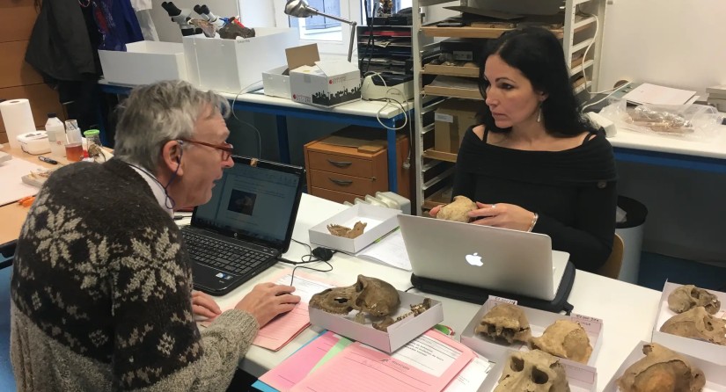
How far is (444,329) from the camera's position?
1.22 metres

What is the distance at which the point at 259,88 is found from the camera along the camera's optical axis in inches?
135

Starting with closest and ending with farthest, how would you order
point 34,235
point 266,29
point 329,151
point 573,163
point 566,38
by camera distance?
point 34,235 < point 573,163 < point 566,38 < point 329,151 < point 266,29

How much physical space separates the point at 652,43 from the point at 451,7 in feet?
3.25

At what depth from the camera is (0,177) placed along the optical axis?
7.43ft

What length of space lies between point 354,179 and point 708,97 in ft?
5.43

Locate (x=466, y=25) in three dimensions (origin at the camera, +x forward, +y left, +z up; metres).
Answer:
(2.62, -0.46, 0.76)

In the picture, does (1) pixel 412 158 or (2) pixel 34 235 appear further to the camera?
(1) pixel 412 158

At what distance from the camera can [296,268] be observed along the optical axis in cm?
153

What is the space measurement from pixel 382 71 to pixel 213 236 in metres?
1.67

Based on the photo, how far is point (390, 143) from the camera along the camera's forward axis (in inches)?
113

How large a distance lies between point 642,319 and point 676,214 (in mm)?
2020

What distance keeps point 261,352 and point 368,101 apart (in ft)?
6.60

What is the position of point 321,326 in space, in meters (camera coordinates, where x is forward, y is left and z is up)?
(1.25, 0.09, -0.28)

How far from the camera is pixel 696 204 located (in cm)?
291

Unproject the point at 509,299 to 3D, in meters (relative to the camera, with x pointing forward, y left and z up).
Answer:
(1.26, -0.31, -0.22)

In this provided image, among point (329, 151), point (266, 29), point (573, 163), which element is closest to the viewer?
point (573, 163)

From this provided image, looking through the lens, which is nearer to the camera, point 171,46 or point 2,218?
point 2,218

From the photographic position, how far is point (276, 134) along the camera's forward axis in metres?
4.39

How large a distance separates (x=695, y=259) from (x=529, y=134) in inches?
70.3

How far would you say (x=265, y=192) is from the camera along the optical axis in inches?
63.5

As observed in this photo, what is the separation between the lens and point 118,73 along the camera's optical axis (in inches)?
150
